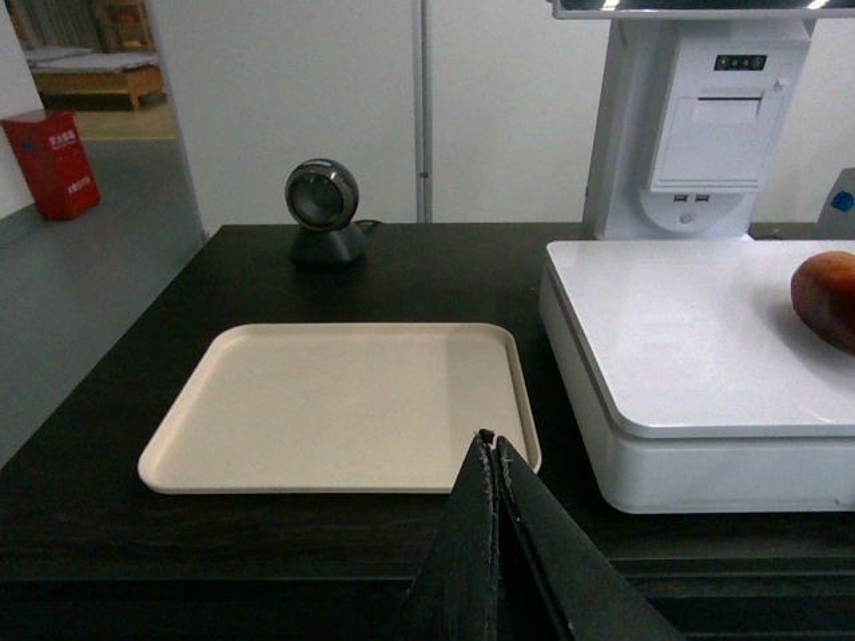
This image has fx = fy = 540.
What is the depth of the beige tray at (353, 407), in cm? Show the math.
True span ≈ 30.2 cm
Opposite edges: (171, 407), (528, 407)
Span in the image = 528 - 171 = 357 px
Depth = focal length × true span / span in the image = 540 × 30.2 / 357 = 45.7 cm
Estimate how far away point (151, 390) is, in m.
0.493
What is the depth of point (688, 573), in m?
0.336
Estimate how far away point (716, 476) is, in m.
0.337
